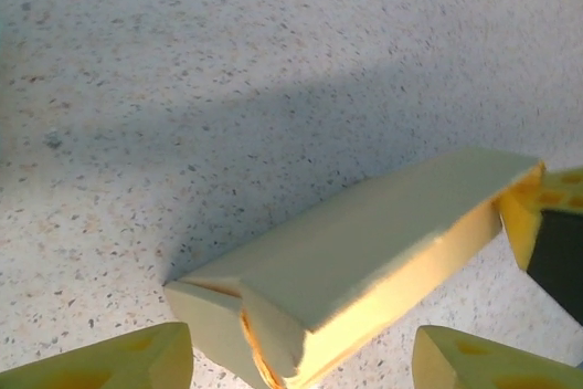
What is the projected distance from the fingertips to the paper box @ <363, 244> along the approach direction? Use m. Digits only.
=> 0.062
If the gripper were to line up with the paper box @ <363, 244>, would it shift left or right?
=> right
